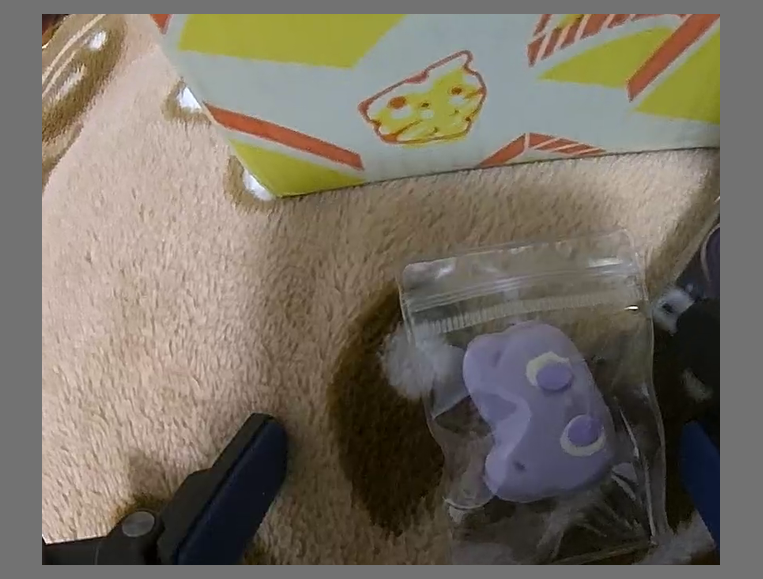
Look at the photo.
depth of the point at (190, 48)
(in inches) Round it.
3
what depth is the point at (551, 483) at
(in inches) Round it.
4
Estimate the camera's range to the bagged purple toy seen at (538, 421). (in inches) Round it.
4
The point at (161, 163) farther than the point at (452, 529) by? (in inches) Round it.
2
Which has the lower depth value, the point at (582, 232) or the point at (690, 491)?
point at (690, 491)
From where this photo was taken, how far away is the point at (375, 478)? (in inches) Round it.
4
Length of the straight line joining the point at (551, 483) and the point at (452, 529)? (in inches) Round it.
1
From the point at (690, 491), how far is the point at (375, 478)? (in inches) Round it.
3
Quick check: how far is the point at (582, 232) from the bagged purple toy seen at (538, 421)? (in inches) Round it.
2
